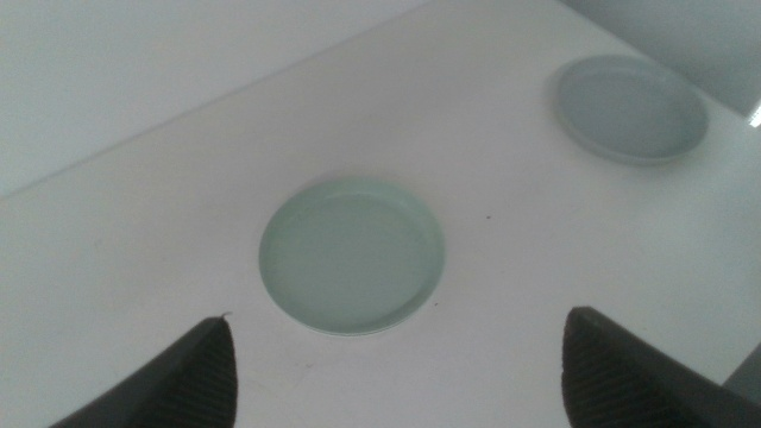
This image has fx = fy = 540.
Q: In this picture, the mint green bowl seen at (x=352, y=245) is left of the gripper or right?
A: Left, I think.
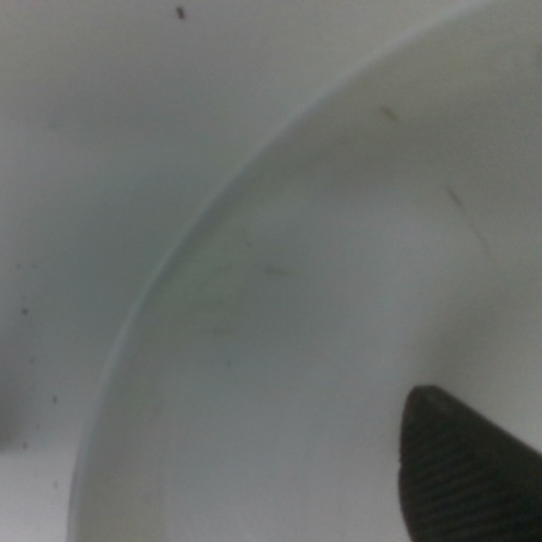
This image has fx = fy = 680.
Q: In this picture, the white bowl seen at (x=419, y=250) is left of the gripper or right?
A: Right, I think.
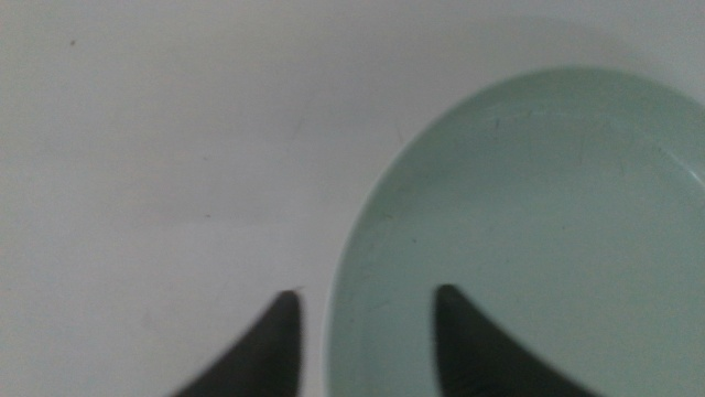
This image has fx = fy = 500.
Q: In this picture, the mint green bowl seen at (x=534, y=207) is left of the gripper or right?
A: Right, I think.
